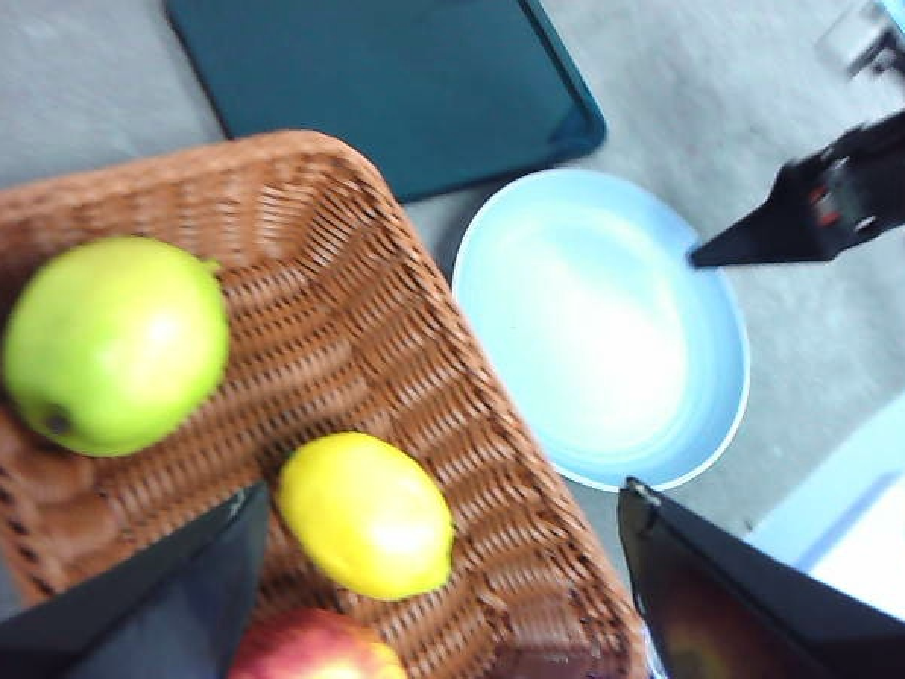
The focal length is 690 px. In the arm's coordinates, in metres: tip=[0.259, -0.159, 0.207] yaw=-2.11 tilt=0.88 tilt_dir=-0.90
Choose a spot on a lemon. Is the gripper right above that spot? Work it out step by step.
Lemon: at (359, 503)
Spot straight below the gripper: (263, 611)
Gap right in the picture ~ 0.021 m
Gap up in the picture ~ 0.033 m
Picture right, in the arm's axes = (cos(yaw), sin(yaw)) = (cos(-2.11), sin(-2.11)) = (-0.513, -0.858)
Picture up, in the arm's axes = (-sin(yaw), cos(yaw)) = (0.858, -0.513)
Move = gap right * picture right + gap up * picture up = 0.021 * (-0.513, -0.858) + 0.033 * (0.858, -0.513) = (0.018, -0.035) m
New position = tip + move = (0.259, -0.159) + (0.018, -0.035) = (0.277, -0.194) m
Length of the move = sqrt(0.018**2 + (-0.035)**2) = 0.039 m
Lined up (within 0.02 m)? 0.039 >= 0.02, so no
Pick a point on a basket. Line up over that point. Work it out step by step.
Basket: at (351, 336)
Spot straight below the gripper: (263, 611)
Gap right in the picture ~ 0.026 m
Gap up in the picture ~ 0.131 m
Picture right, in the arm's axes = (cos(yaw), sin(yaw)) = (cos(-2.11), sin(-2.11)) = (-0.513, -0.858)
Picture up, in the arm's axes = (-sin(yaw), cos(yaw)) = (0.858, -0.513)
Move = gap right * picture right + gap up * picture up = 0.026 * (-0.513, -0.858) + 0.131 * (0.858, -0.513) = (0.099, -0.090) m
New position = tip + move = (0.259, -0.159) + (0.099, -0.090) = (0.358, -0.249) m
Length of the move = sqrt(0.099**2 + (-0.090)**2) = 0.134 m
Already lined up (within 0.02 m)? 0.134 >= 0.02, so no
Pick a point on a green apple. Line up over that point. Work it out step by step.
Green apple: at (116, 339)
Spot straight below the gripper: (263, 611)
Gap right in the picture ~ -0.073 m
Gap up in the picture ~ 0.075 m
Picture right, in the arm's axes = (cos(yaw), sin(yaw)) = (cos(-2.11), sin(-2.11)) = (-0.513, -0.858)
Picture up, in the arm's axes = (-sin(yaw), cos(yaw)) = (0.858, -0.513)
Move = gap right * picture right + gap up * picture up = -0.073 * (-0.513, -0.858) + 0.075 * (0.858, -0.513) = (0.102, 0.024) m
New position = tip + move = (0.259, -0.159) + (0.102, 0.024) = (0.361, -0.135) m
Length of the move = sqrt(0.102**2 + 0.024**2) = 0.105 m
Already lined up (within 0.02 m)? 0.105 >= 0.02, so no
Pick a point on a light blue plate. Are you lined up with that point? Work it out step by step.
Light blue plate: at (614, 341)
Spot straight below the gripper: (263, 611)
Gap right in the picture ~ 0.203 m
Gap up in the picture ~ 0.171 m
Picture right, in the arm's axes = (cos(yaw), sin(yaw)) = (cos(-2.11), sin(-2.11)) = (-0.513, -0.858)
Picture up, in the arm's axes = (-sin(yaw), cos(yaw)) = (0.858, -0.513)
Move = gap right * picture right + gap up * picture up = 0.203 * (-0.513, -0.858) + 0.171 * (0.858, -0.513) = (0.043, -0.262) m
New position = tip + move = (0.259, -0.159) + (0.043, -0.262) = (0.302, -0.421) m
Length of the move = sqrt(0.043**2 + (-0.262)**2) = 0.266 m
Lined up (within 0.02 m)? 0.266 >= 0.02, so no
